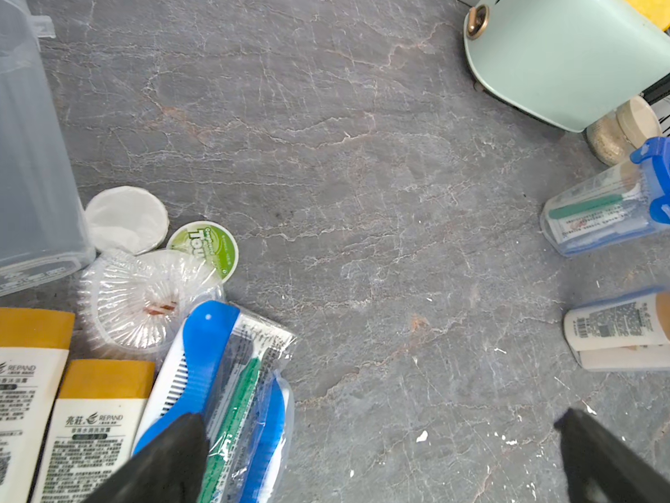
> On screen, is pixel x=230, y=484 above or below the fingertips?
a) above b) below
b
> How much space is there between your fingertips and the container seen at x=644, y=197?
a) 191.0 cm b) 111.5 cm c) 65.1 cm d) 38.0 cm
d
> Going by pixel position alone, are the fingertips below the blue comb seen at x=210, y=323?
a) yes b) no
a
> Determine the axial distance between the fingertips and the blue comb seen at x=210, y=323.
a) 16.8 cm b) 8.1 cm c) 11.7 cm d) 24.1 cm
c
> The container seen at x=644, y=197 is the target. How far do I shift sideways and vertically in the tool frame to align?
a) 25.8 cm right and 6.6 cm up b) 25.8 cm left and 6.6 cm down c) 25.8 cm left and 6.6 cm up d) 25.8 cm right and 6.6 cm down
d
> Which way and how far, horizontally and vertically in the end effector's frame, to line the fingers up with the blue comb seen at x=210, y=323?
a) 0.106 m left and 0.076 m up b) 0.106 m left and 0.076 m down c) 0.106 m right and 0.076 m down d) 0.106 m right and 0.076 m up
b
